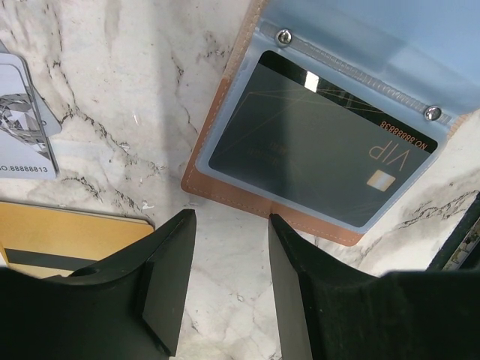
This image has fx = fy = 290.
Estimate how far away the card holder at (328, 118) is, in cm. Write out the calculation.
Actual size ~ 9.7 cm
Edges: (226, 67), (440, 151)
Apparent size = sqrt((440 - 226)**2 + (151 - 67)**2) = 230 px
Depth = focal length * actual size / apparent size = 290 * 9.7 / 230 = 12.2 cm
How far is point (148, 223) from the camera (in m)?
0.16
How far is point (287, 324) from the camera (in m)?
0.09
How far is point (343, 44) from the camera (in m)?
0.11
